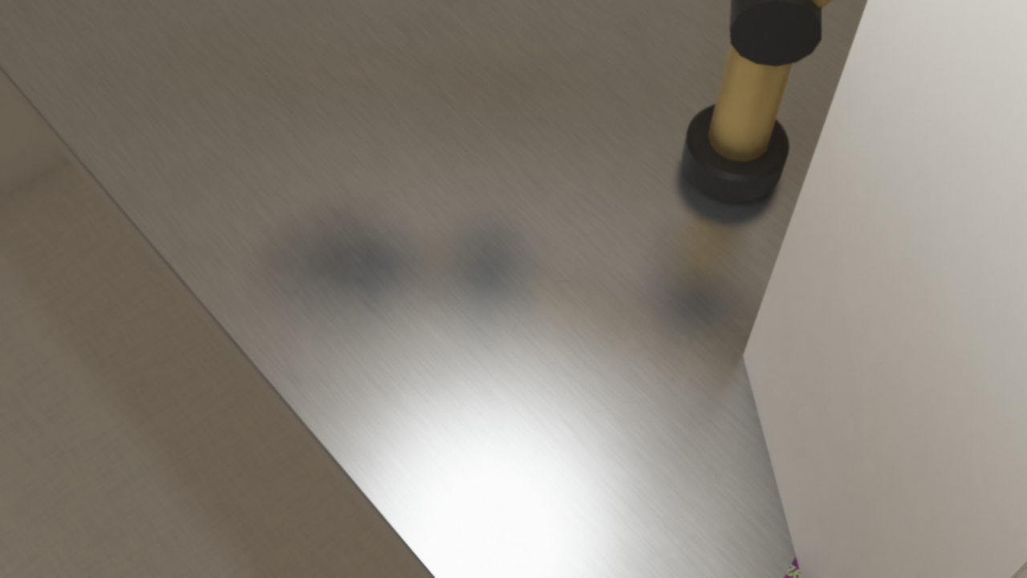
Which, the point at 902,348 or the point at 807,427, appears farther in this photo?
the point at 807,427

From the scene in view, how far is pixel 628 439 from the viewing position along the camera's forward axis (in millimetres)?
978

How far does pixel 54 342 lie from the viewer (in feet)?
6.79

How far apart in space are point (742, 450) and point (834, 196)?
260mm

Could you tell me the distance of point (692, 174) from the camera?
3.614 feet

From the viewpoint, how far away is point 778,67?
98.9 centimetres

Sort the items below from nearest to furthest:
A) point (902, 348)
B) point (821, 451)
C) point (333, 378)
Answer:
point (902, 348), point (821, 451), point (333, 378)

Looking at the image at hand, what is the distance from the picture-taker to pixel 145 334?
2.08 m

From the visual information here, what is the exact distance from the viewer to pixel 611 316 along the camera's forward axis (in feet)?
3.40

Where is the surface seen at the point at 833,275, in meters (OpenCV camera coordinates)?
(0.194, -0.008, 0.799)

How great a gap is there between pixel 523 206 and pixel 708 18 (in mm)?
281

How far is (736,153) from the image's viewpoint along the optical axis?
3.523ft

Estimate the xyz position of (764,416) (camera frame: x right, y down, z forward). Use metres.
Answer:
(0.186, 0.095, 0.978)

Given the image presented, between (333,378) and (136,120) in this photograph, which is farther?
(136,120)

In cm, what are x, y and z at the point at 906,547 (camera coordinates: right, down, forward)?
(21.6, 14.2, 72.4)

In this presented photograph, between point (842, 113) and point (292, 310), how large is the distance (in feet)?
1.54

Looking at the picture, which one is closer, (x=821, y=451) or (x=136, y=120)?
(x=821, y=451)

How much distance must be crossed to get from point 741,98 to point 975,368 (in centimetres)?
44.6

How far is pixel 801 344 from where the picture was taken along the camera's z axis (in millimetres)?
874

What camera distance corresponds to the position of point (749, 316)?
3.413ft

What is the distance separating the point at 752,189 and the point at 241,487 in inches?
43.83

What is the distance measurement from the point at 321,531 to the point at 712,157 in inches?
41.23

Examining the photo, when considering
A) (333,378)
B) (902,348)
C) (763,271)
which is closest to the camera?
(902,348)
